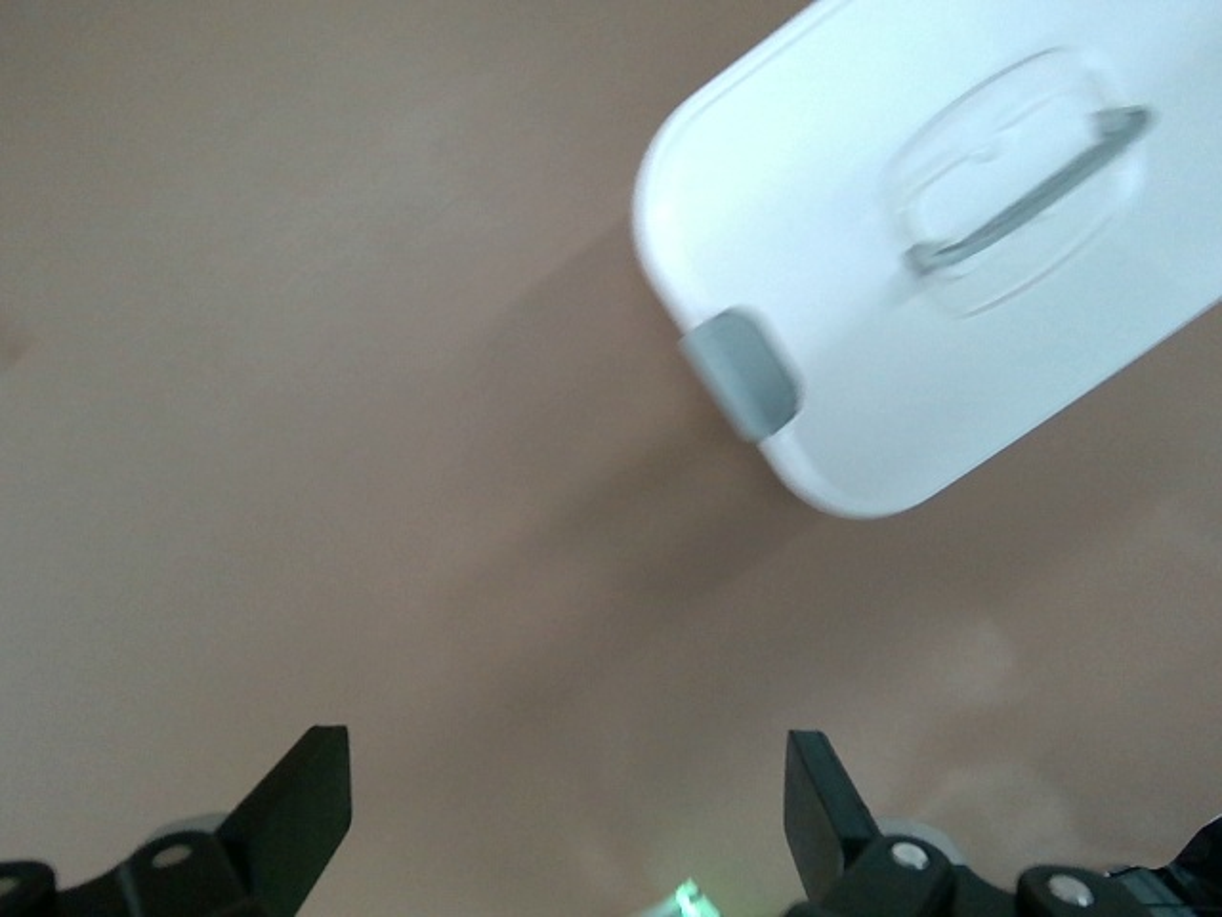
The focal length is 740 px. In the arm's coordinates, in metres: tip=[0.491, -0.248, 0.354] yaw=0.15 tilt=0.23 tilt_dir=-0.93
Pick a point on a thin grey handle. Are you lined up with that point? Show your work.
Thin grey handle: pixel (1121, 125)
Where the gripper would land: (542, 409)
Gap right in the picture ≈ 0.283 m
Gap up in the picture ≈ 0.159 m
Picture right, in the arm's axes = (cos(yaw), sin(yaw)) = (cos(0.15), sin(0.15)) = (0.989, 0.149)
Picture up, in the arm's axes = (-sin(yaw), cos(yaw)) = (-0.149, 0.989)
Move = gap right * picture right + gap up * picture up = 0.283 * (0.989, 0.149) + 0.159 * (-0.149, 0.989) = (0.256, 0.199) m
New position = tip + move = (0.491, -0.248) + (0.256, 0.199) = (0.747, -0.049) m
Length of the move = sqrt(0.256^2 + 0.199^2) = 0.324 m
Lined up (within 0.02 m)? 0.324 >= 0.02, so no
